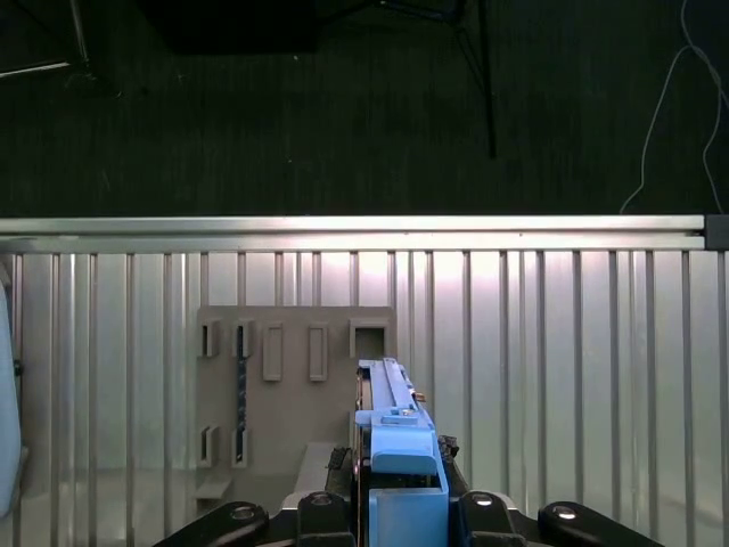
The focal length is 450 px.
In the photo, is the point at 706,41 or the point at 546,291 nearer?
the point at 546,291

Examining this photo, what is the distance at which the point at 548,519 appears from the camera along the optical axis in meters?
0.104

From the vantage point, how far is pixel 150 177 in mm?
1303

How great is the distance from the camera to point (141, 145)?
1305 mm

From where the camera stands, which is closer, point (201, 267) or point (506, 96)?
point (201, 267)

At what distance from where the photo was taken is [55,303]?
1.556 ft

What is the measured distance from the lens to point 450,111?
1303 mm

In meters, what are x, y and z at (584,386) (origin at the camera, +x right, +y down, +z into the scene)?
(0.234, 0.115, 0.476)

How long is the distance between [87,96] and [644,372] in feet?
5.007

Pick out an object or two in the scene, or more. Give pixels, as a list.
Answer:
- blue carrier (394, 427)

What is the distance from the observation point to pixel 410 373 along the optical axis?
476 mm

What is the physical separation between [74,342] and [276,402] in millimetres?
225

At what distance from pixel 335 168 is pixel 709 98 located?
1.123m

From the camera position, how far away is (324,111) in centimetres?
130.4

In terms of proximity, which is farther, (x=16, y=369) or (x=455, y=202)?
(x=455, y=202)

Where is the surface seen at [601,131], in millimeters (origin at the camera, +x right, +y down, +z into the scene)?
(694, -430, 1308)

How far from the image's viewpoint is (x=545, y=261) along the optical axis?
47.9 centimetres

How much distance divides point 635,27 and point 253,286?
57.41 inches
